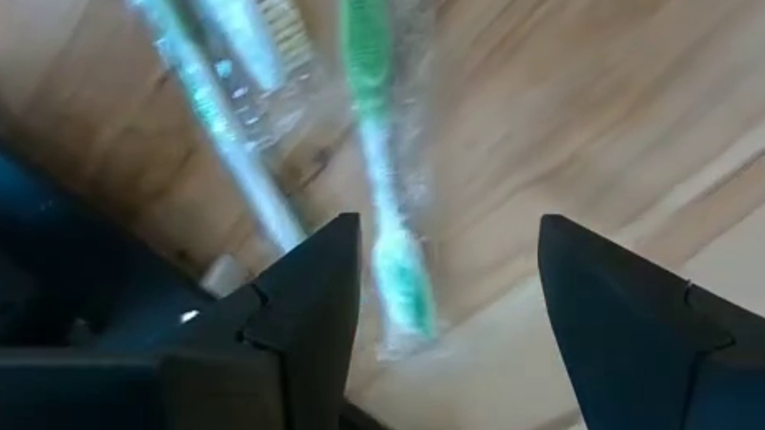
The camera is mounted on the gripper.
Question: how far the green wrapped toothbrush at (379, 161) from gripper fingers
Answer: ~5 cm.

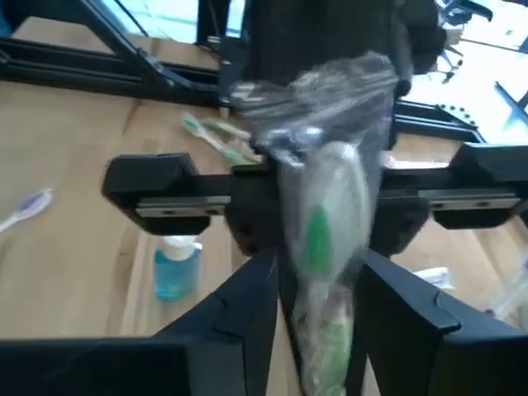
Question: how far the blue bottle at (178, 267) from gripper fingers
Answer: ~18 cm.

